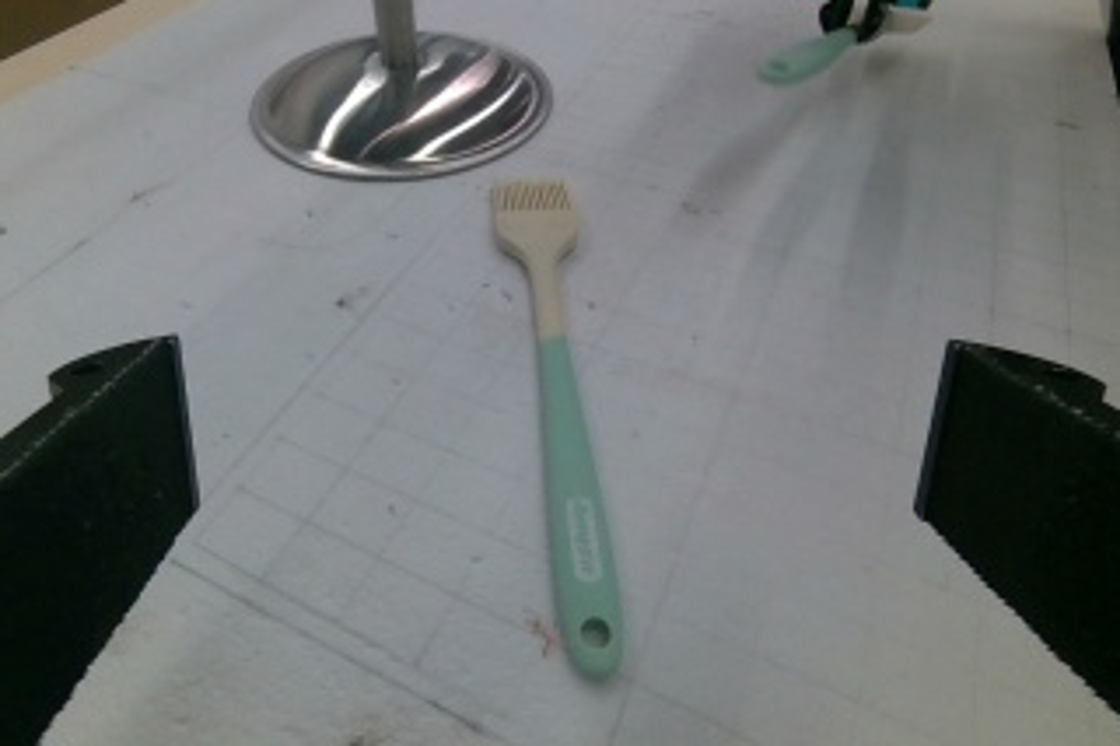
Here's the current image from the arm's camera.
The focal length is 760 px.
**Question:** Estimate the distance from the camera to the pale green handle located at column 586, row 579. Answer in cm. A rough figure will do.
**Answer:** 19 cm

